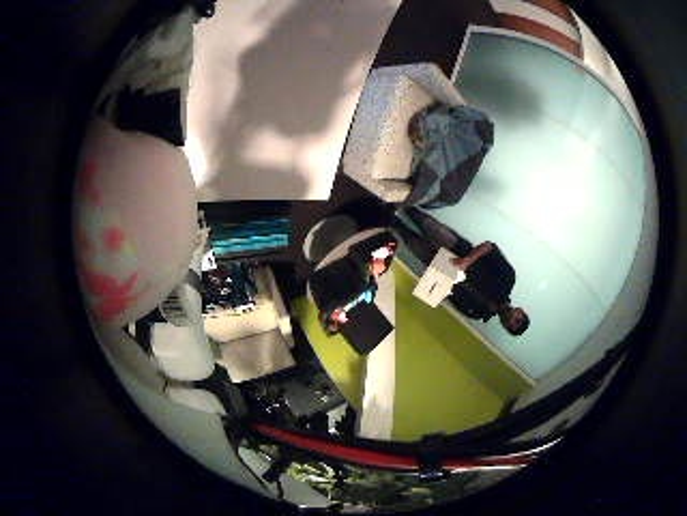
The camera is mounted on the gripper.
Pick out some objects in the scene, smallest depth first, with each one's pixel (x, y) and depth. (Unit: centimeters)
white chair: [378, 149]; 87.1 cm
black bag: [451, 142]; 99.9 cm

